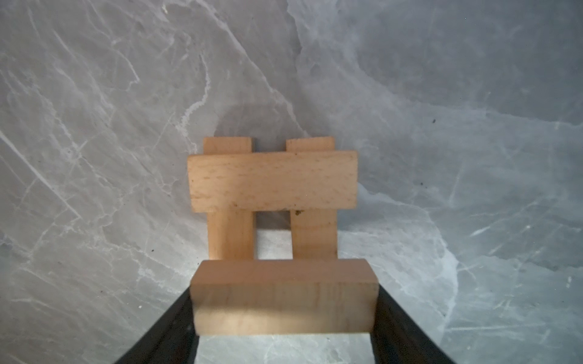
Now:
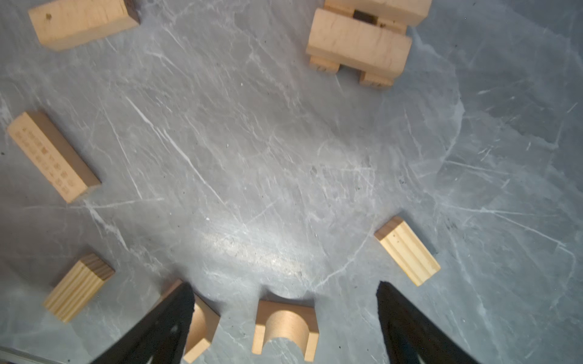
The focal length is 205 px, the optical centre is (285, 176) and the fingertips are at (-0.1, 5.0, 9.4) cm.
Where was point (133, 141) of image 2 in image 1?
out of view
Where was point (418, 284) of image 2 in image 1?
out of view
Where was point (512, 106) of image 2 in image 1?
[530, 237]
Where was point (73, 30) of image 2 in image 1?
out of view
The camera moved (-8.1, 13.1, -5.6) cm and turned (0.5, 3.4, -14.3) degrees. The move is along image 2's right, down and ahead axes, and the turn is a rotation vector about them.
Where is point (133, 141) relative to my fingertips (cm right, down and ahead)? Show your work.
Same point in image 1: out of view, so can't triangulate
Depth by eye ≈ 18.8 cm
Right of the camera ≈ -13.9 cm
Down from the camera ≈ -3.0 cm
From the fingertips = (right, down, depth) − fingertips = (-13.9, -3.0, 18.8) − (-0.1, 5.0, 9.4) = (-13.8, -8.0, 9.4) cm
Would closing now pinch that exact spot? no
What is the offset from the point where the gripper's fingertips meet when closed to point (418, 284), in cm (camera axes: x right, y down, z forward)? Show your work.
Same point in image 1: out of view, so can't triangulate
Depth by eye ≈ 19.6 cm
Right of the camera ≈ 12.8 cm
Down from the camera ≈ 9.8 cm
From the fingertips = (right, down, depth) − fingertips = (12.8, 9.8, 19.6) − (-0.1, 5.0, 9.4) = (12.9, 4.8, 10.2) cm
Would closing now pinch that exact spot? no
